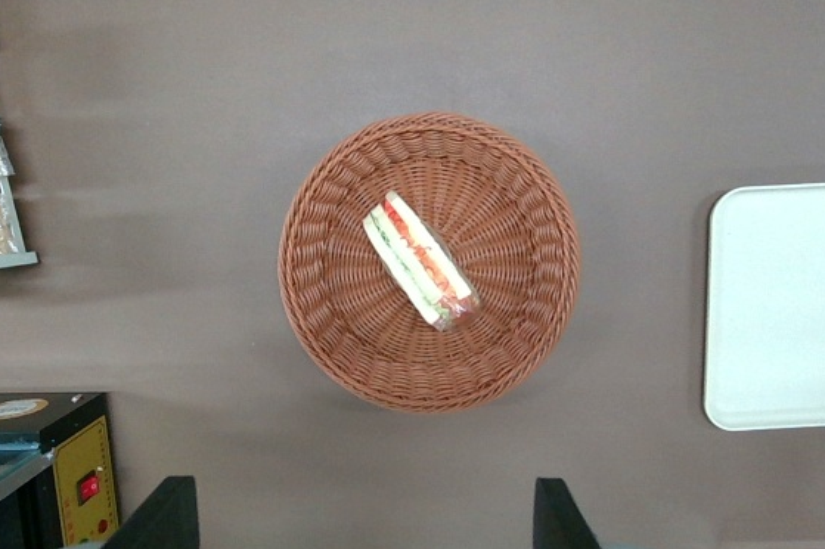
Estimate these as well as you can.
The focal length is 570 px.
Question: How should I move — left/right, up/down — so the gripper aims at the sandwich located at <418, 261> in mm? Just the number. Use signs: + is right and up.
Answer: (19, 30)

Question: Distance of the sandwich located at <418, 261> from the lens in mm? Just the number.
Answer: 517

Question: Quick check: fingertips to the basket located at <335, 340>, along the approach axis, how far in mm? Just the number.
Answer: 431

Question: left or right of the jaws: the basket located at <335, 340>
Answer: left

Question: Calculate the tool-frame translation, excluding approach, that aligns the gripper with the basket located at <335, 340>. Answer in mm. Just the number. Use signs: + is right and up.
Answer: (-66, -58)

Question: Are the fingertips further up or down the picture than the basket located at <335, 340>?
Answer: down

